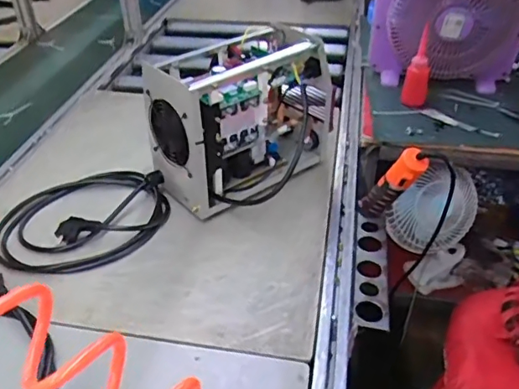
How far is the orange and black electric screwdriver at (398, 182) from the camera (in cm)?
86.0
